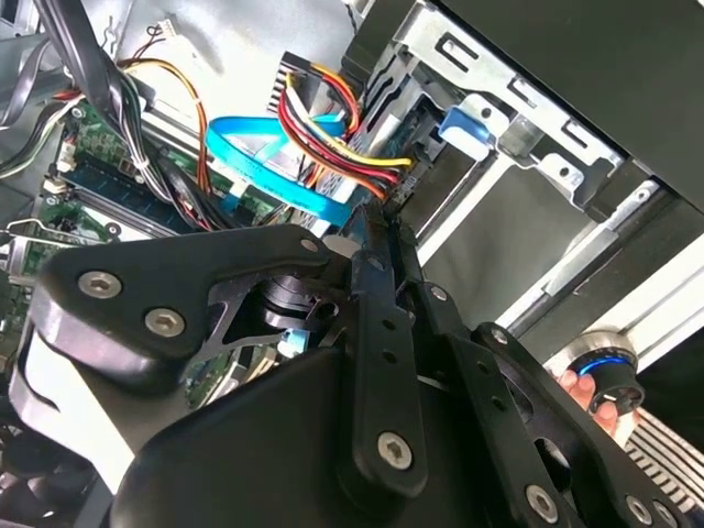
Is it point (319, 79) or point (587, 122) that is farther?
point (319, 79)

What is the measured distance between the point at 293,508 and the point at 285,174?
0.890ft

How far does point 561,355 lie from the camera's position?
1.322ft

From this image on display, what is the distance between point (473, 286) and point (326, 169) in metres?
0.102

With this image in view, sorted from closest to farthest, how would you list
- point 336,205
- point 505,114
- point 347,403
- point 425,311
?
1. point 347,403
2. point 425,311
3. point 505,114
4. point 336,205

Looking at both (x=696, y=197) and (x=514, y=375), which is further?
(x=696, y=197)

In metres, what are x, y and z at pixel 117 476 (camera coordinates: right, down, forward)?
(-0.034, 0.031, 0.063)

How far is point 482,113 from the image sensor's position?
137 millimetres

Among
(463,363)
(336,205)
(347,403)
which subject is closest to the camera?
(347,403)

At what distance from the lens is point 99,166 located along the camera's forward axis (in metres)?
0.285

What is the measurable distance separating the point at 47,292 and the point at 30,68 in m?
0.184

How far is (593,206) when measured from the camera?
143 millimetres

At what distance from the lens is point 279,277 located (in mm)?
105

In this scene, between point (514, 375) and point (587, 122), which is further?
point (587, 122)

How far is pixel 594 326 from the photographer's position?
396 mm

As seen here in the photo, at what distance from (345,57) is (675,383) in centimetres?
75.2

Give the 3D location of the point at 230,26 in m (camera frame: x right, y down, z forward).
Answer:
(-0.073, -0.143, 0.263)

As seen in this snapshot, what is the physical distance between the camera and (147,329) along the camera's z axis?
68 mm

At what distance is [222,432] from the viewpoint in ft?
0.200

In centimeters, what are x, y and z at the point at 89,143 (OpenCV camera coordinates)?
(-17.2, -7.8, 28.5)

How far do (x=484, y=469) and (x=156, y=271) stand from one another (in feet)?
0.217

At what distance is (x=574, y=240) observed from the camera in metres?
0.169

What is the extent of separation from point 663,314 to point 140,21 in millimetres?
470
